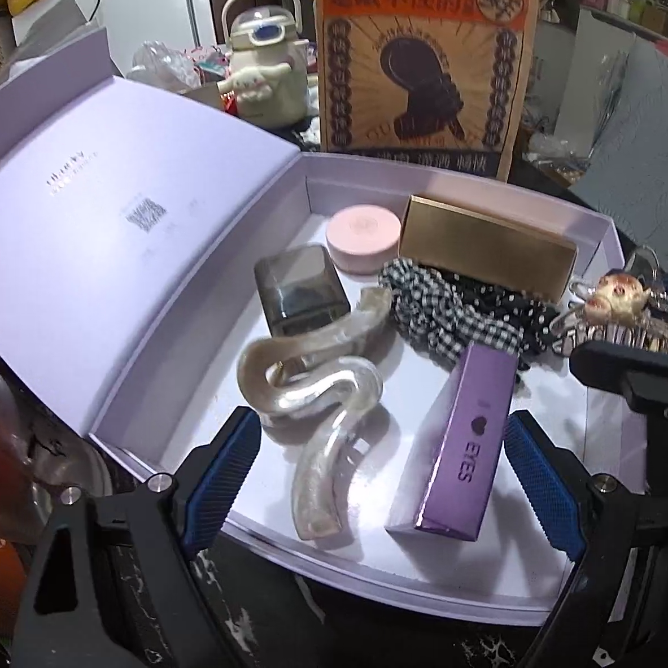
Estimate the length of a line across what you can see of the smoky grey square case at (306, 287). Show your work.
Physical span ≈ 4.3 cm
Edges: (261, 304), (337, 277)
Apparent span = sqrt((337 - 261)^2 + (304 - 277)^2) = 81 px
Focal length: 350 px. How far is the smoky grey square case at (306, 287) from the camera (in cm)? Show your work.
Distance from the camera = focal length * physical span / apparent span = 350 * 4.3 / 81 = 18.6 cm
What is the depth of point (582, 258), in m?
0.211
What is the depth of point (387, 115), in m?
0.217
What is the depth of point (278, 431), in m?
0.165
